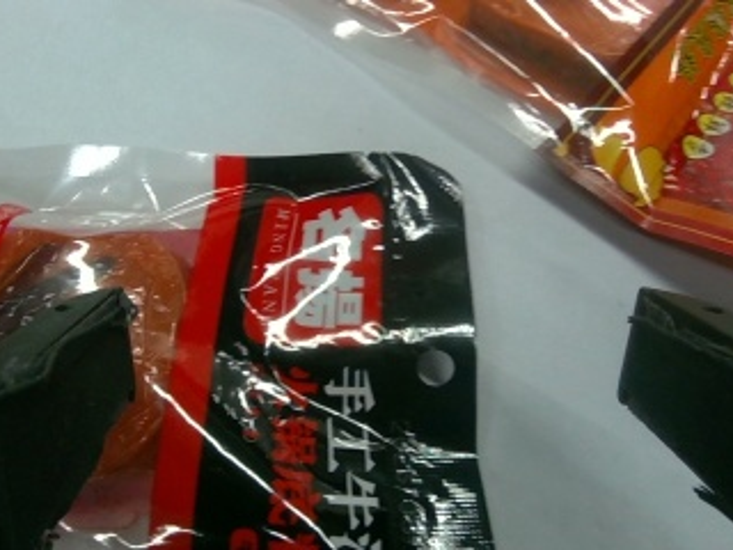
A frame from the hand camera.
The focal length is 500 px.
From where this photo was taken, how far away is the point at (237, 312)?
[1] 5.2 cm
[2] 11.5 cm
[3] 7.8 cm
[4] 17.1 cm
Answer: 2
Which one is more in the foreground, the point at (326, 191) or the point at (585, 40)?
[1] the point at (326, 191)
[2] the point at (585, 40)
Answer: 1
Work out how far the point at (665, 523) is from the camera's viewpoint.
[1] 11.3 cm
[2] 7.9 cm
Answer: 1
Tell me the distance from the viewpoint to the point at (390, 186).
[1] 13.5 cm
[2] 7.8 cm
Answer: 1
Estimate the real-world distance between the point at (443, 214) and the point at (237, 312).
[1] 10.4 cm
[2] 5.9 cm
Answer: 2
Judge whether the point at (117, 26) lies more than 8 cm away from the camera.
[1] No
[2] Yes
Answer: 2
